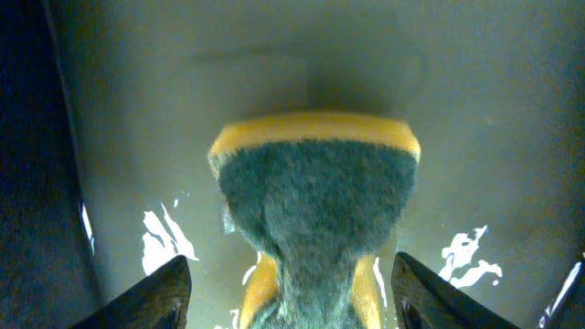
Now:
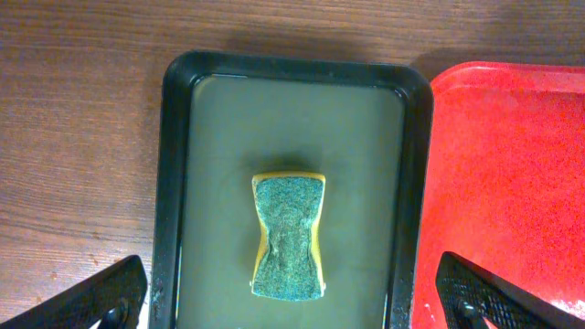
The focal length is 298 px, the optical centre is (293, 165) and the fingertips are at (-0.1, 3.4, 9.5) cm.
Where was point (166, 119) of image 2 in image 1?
out of view
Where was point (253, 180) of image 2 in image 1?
[212, 153]
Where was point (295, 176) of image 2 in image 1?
[332, 139]
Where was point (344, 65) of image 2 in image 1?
out of view
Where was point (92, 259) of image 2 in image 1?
out of view
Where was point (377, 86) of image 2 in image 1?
out of view
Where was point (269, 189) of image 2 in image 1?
[254, 176]
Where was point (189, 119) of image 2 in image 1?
out of view
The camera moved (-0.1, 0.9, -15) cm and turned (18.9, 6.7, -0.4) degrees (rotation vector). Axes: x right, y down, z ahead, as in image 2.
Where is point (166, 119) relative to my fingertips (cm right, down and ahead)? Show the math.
Same point in image 1: out of view, so can't triangulate
Depth by eye ≈ 21.4 cm
Right of the camera = (x - centre x) × depth / focal length = (166 - 293) × 21.4 / 298 = -9.1 cm
Down from the camera = (y - centre y) × depth / focal length = (119 - 165) × 21.4 / 298 = -3.3 cm
Offset = (right, down, depth) - fingertips = (-9.1, -3.3, 21.4) - (-0.1, 3.4, 9.5) = (-9.0, -6.7, 11.9) cm
Between the fingers? no
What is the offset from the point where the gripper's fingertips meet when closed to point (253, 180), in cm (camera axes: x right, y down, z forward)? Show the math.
Same point in image 1: (212, 153)
Lens distortion: small
With the camera's turn undone = (212, 153) rotated by (-18.9, -6.7, 0.4) degrees = (168, 255)
Disparity in x = 168 - 253 = -85 px
Pixels from centre = 168 - 293 = -125 px
Depth = (focal length × move right - pixels from centre × move ahead) / disparity = (298 × (-0.1) - (-125) × (-15)) / (-85) = (-29.8 - 1875) / (-85) = -1904.8 / (-85) = 22.4 cm
Right of the camera = (x - centre x) × depth / focal length = (253 - 293) × 22.4 / 298 = -3.0 cm
Down from the camera = (y - centre y) × depth / focal length = (180 - 165) × 22.4 / 298 = 1.1 cm
Offset = (right, down, depth) - fingertips = (-3.0, 1.1, 22.4) - (-0.1, 3.4, 9.5) = (-2.9, -2.3, 12.9) cm
Between the fingers? no
